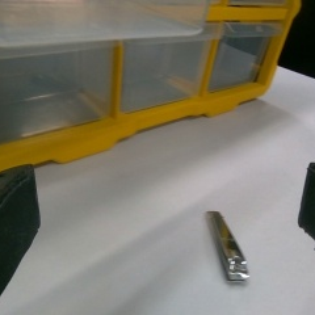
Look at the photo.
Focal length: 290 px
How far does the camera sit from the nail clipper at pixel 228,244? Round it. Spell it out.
seven inches
